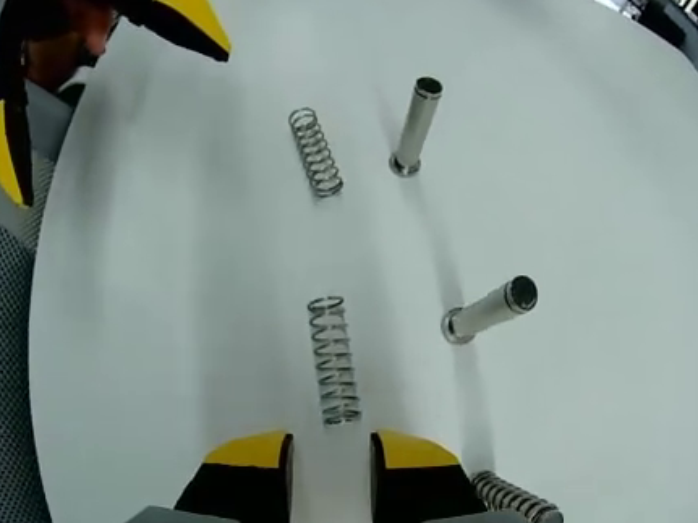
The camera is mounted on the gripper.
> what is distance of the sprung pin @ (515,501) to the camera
9.1 cm
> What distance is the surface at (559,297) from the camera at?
15.7 cm
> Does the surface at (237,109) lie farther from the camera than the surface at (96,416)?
Yes
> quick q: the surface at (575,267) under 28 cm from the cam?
Yes
